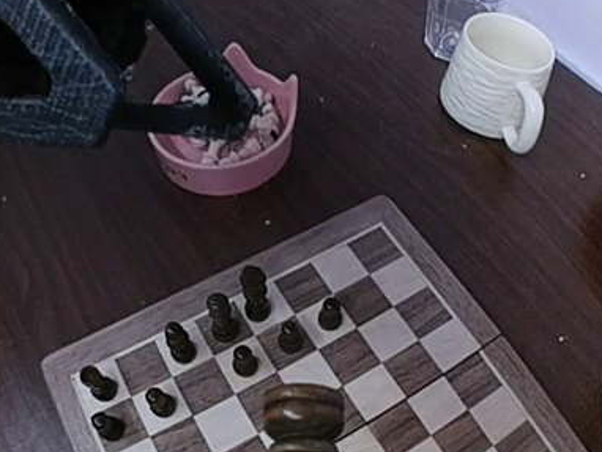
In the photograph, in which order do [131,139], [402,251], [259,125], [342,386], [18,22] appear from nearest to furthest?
[18,22] < [342,386] < [402,251] < [259,125] < [131,139]

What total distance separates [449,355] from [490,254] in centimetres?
11.3

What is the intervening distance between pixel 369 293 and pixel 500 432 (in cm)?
13.1

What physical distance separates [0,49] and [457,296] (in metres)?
0.326

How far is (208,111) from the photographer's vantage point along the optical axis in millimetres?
161

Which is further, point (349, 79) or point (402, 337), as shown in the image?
point (349, 79)

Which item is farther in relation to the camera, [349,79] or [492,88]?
[349,79]

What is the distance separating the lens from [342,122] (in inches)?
19.57

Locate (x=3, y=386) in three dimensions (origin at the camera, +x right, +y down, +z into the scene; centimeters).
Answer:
(-22.0, 11.9, 34.2)

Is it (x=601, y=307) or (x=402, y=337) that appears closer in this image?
(x=402, y=337)

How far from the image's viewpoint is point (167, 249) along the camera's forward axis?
1.358 ft

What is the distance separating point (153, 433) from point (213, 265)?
0.467 feet

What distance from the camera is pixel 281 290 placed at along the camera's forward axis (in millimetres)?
369

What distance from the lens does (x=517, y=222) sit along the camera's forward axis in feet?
1.432

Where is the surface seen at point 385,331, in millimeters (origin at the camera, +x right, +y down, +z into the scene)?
(57, 71, 352)

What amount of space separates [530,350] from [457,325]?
0.071 meters

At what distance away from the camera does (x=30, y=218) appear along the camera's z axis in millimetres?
428

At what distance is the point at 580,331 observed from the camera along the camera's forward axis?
0.379 m

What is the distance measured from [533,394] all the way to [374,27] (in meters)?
0.439

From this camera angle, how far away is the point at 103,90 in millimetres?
93

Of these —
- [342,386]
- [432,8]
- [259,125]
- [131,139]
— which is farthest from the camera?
[432,8]

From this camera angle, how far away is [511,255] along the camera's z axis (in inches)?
16.45

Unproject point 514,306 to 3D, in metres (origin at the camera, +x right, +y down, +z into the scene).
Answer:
(0.166, 0.062, 0.391)
